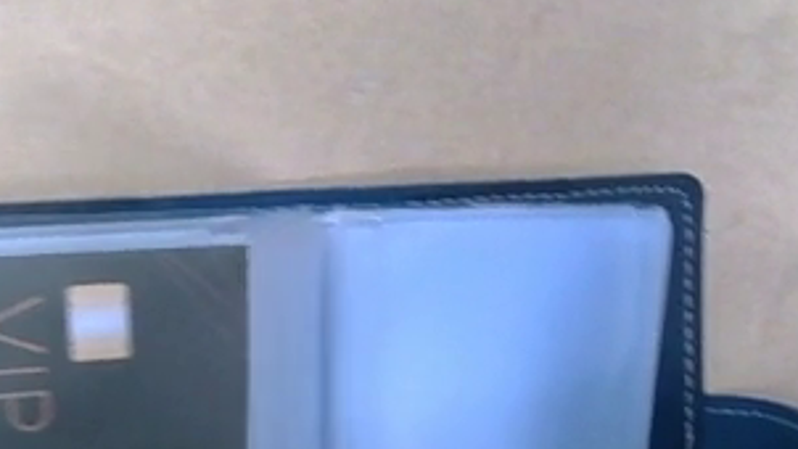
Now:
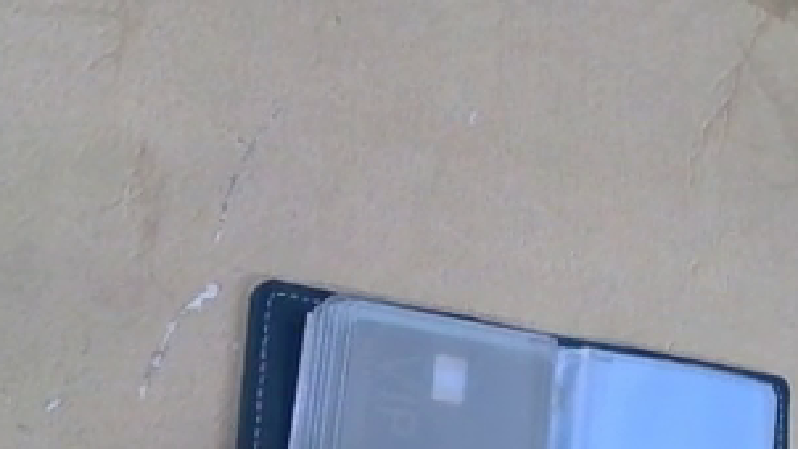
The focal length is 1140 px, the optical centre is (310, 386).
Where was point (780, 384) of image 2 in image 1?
[684, 189]
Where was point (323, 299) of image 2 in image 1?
out of view
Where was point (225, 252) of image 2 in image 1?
out of view
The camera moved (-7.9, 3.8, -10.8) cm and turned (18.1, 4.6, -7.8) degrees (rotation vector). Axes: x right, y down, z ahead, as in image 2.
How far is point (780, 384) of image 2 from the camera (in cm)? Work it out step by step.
Same point in image 1: (684, 189)
Lens distortion: small
Corrected for the turn = (684, 189) rotated by (-18.1, -4.6, 7.8) degrees = (584, 597)
Shift in y = 597 - 384 = 213 px
Pixels from centre = 597 - 386 = 211 px
Depth = (focal length * move down - pixels from centre * move ahead) / shift = (1140 * 3.8 - 211 * (-10.8)) / 213 = (4332 - (-2278.8)) / 213 = 6610.8 / 213 = 31.0 cm
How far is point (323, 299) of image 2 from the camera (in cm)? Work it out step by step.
Same point in image 1: out of view, so can't triangulate
Estimated depth ≈ 25.7 cm
